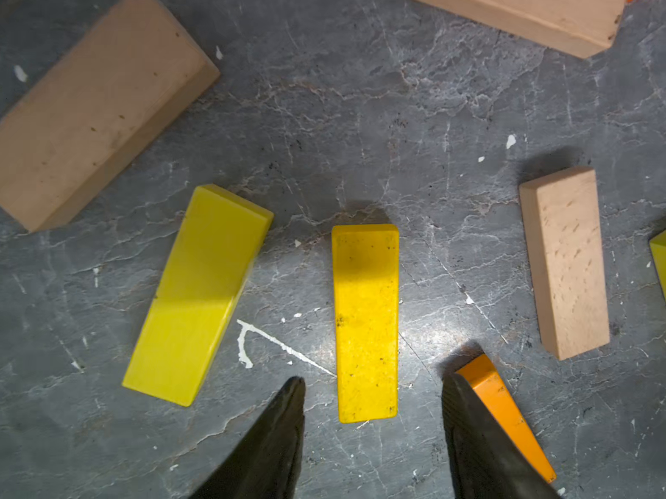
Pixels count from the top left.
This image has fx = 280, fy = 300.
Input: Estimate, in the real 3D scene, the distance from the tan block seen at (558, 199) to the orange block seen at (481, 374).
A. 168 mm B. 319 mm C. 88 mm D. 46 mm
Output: C. 88 mm
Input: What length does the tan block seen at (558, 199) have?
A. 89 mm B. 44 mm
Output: A. 89 mm
